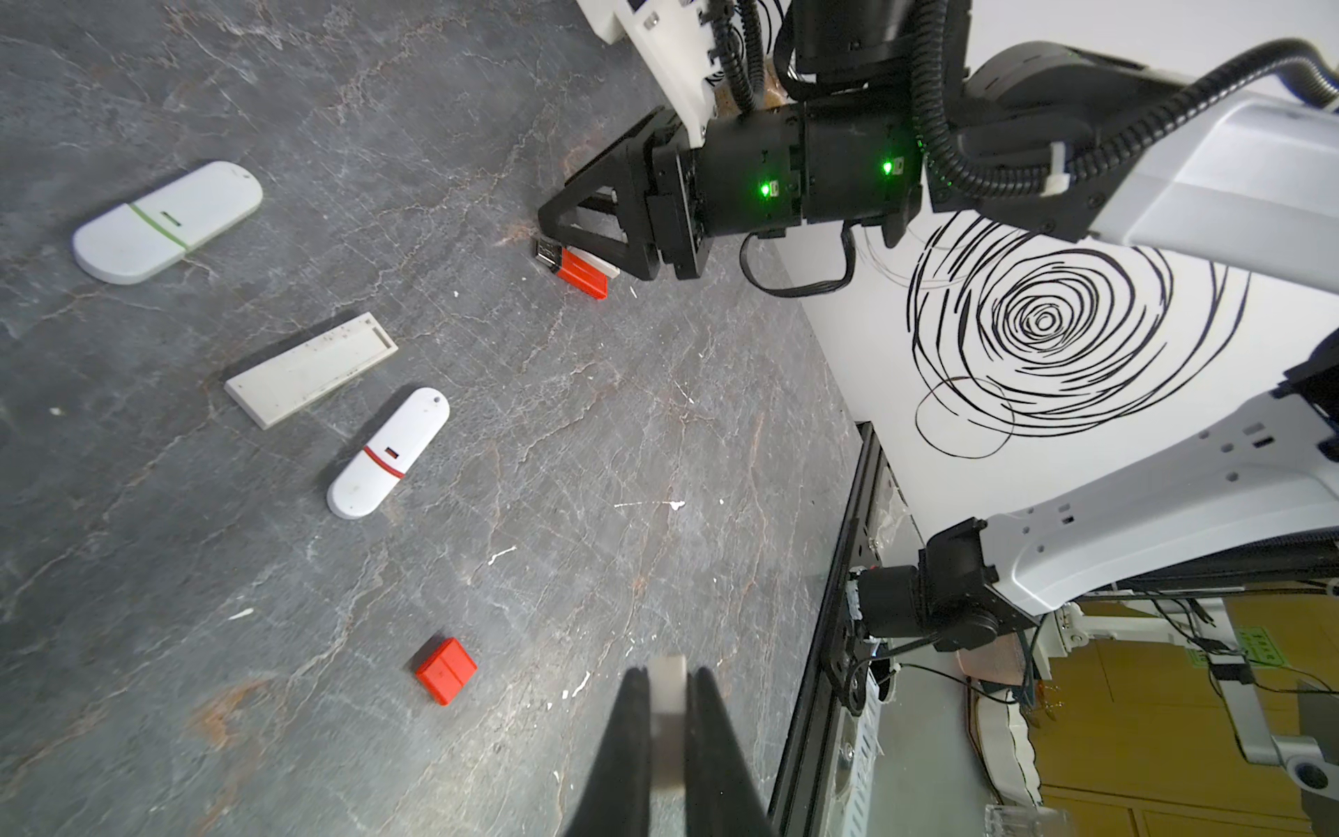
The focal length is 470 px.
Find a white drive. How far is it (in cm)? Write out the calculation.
Position in the image: (397, 443)
Endpoints: (336, 515), (442, 395)
Apparent span = sqrt((442 - 336)^2 + (515 - 395)^2) = 160 px
Actual span: about 6.1 cm
Depth = focal length * actual span / apparent span = 470 * 6.1 / 160 = 17.9 cm
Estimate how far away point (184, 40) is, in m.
0.18
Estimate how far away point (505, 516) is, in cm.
22.5
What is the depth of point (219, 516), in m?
0.15
